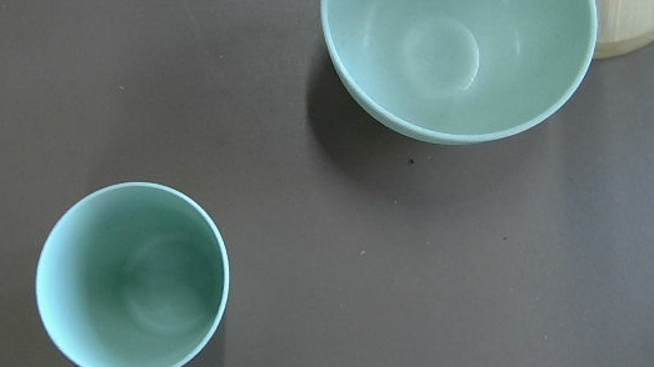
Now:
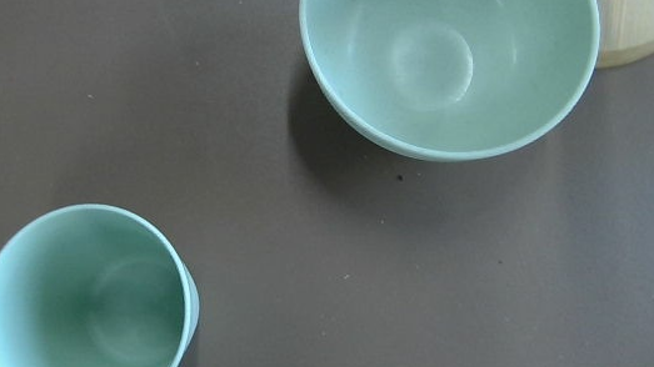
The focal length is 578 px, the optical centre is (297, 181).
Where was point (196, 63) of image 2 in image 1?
[221, 55]
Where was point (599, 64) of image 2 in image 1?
[596, 55]
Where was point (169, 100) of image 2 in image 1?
[196, 90]
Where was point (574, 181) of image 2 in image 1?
[573, 164]
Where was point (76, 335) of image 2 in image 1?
[115, 305]
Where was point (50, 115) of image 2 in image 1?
[85, 104]
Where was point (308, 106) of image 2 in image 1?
[325, 96]
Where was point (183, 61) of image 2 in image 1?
[208, 54]
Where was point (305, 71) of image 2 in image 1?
[323, 63]
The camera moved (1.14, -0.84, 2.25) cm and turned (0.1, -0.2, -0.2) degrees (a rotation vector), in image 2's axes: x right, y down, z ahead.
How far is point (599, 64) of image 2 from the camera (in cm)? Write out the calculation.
Same point in image 1: (596, 55)
Lens distortion: small
With the camera's turn undone = (596, 55) rotated by (-0.1, 0.2, 0.2) degrees = (599, 57)
Shift in y = 57 - 64 = -7 px, too small to triangulate
Estimated depth ≈ 31.1 cm
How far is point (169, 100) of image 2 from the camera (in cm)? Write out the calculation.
Same point in image 1: (196, 90)
Lens distortion: small
With the camera's turn undone = (196, 90) rotated by (-0.1, 0.2, 0.2) degrees = (198, 91)
Shift in x = 198 - 169 = 29 px
Pixels from centre = 198 - 297 = -99 px
Depth = (focal length × move right - pixels from centre × move ahead) / shift = (578 × 1.14 - (-99) × 2.25) / 29 = (658.92 - (-222.75)) / 29 = 881.67 / 29 = 30.4 cm
